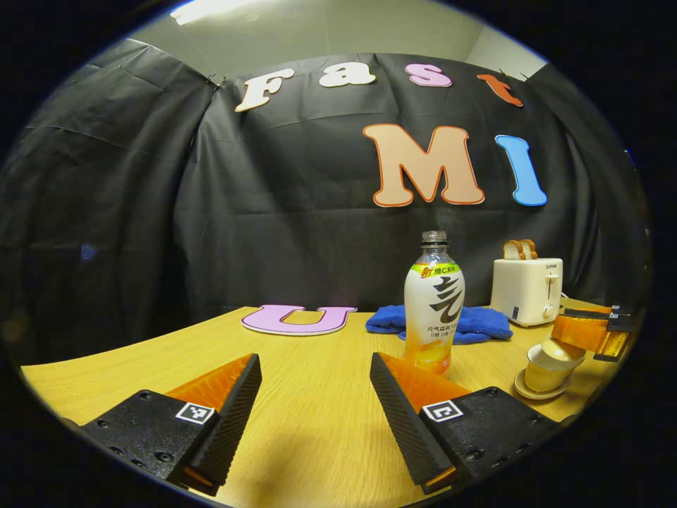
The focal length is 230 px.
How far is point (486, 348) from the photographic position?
33.6cm

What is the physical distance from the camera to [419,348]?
0.221 metres

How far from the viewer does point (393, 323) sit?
0.493m

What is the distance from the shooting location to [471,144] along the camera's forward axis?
2.037 ft

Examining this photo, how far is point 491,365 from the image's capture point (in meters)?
0.265

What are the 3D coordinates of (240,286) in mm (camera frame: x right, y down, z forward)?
(-367, 138, 785)

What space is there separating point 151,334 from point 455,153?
4.246 ft

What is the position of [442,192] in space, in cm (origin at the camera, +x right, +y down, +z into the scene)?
(34.2, -22.6, 65.7)

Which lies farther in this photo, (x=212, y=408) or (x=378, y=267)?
(x=378, y=267)

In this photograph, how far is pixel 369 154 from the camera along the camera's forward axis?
2.257 ft

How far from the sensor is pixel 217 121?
79.9 cm

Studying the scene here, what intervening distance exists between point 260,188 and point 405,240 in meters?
0.566

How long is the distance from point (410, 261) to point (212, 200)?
2.583ft

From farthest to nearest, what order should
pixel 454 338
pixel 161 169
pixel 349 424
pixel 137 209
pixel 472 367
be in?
pixel 161 169 → pixel 137 209 → pixel 454 338 → pixel 472 367 → pixel 349 424

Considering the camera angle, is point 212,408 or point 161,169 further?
point 161,169

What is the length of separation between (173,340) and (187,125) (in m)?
1.045

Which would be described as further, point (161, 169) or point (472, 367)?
point (161, 169)

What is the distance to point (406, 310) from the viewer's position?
9.39 inches

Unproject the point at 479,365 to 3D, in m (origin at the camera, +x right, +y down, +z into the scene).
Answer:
(0.240, 0.204, 0.277)

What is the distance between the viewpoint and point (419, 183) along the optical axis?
66.2cm

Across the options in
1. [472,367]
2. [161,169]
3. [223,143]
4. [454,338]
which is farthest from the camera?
[223,143]

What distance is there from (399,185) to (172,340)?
790 millimetres

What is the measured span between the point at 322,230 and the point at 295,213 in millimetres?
123
